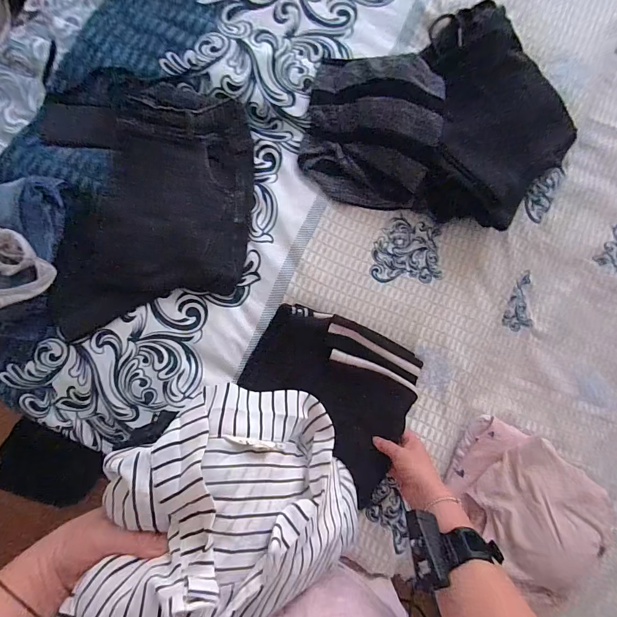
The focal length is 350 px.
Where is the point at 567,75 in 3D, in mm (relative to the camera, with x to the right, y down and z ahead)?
(481, -434, 646)

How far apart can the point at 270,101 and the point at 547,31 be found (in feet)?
1.753

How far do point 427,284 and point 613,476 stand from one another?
529 millimetres

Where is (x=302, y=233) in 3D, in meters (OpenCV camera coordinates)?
(-0.011, -0.129, 0.596)

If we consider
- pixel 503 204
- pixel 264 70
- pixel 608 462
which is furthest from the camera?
pixel 608 462

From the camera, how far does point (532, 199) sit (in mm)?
620

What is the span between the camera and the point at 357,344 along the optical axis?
1.879 ft

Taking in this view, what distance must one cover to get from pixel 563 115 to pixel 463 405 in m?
0.524

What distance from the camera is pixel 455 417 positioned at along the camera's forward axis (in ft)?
1.984

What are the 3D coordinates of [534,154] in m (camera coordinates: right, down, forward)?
(0.367, -0.250, 0.565)

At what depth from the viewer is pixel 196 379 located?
1.844 feet

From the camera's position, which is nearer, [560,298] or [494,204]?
[494,204]

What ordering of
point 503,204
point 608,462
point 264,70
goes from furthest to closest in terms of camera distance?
point 608,462, point 264,70, point 503,204

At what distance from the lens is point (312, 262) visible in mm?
597

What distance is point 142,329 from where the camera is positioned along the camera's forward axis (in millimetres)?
565

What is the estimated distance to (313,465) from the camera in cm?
32.9

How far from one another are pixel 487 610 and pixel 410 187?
558 mm

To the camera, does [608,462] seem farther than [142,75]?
Yes

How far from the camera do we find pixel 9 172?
1.923 feet

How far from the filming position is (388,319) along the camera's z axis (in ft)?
2.005

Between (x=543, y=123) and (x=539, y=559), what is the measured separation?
67.5cm

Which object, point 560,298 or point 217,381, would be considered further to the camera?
point 560,298

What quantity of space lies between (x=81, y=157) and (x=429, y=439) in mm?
753
